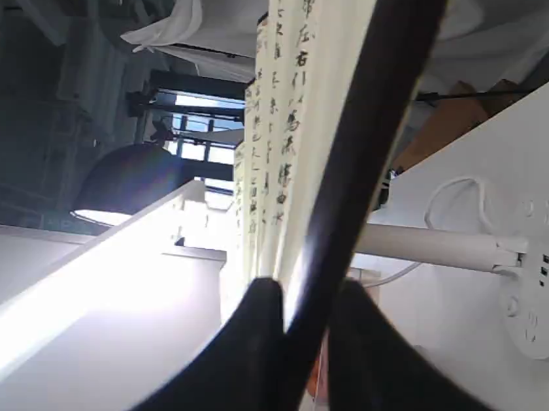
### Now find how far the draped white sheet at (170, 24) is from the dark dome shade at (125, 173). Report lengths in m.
1.24 m

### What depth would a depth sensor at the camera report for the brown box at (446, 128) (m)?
2.35 m

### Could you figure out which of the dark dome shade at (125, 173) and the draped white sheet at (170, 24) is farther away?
the dark dome shade

